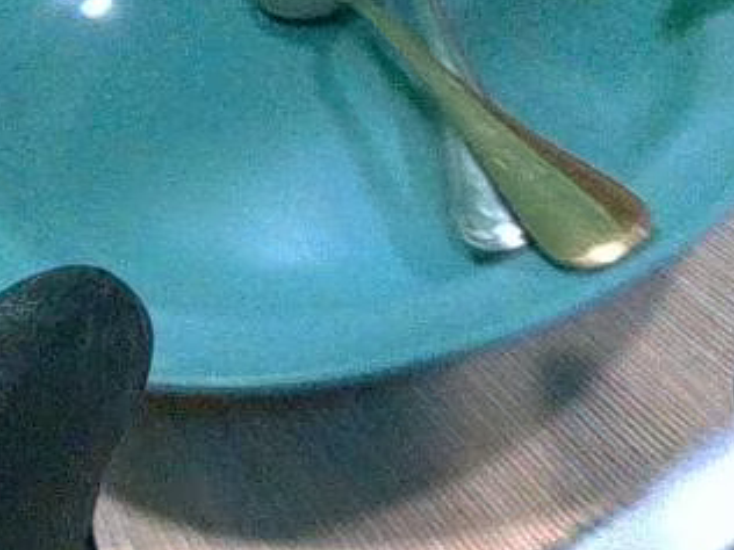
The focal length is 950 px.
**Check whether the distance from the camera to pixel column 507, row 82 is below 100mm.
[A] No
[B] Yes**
[A]

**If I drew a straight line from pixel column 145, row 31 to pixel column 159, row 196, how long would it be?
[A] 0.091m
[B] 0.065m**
[B]

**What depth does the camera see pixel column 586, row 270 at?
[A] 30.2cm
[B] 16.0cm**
[B]

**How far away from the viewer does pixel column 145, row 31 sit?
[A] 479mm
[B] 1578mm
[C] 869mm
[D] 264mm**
[D]

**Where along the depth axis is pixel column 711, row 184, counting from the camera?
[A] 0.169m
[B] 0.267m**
[A]

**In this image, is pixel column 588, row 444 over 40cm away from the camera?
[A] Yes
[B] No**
[B]

